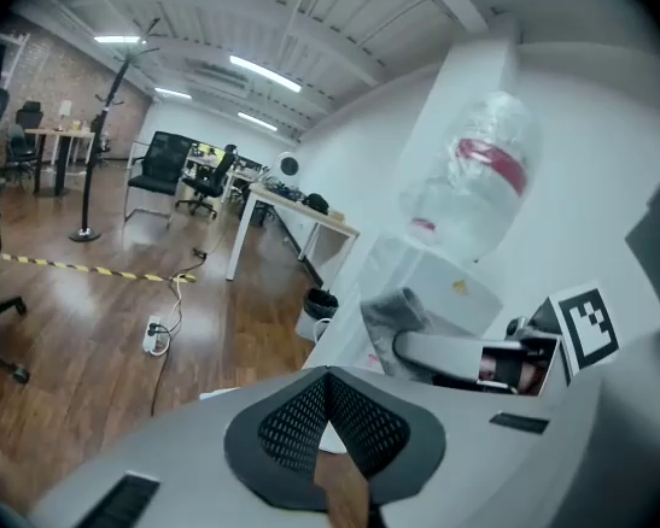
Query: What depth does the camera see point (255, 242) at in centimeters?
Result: 244 centimetres
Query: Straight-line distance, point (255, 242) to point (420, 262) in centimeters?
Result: 247 centimetres
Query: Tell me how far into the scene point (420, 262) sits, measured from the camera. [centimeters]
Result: 30 centimetres
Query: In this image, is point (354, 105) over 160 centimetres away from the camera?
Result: Yes
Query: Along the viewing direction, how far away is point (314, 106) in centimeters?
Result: 313 centimetres
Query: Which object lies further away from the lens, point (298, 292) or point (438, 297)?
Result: Point (298, 292)
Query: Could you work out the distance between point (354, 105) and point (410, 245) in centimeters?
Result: 354 centimetres
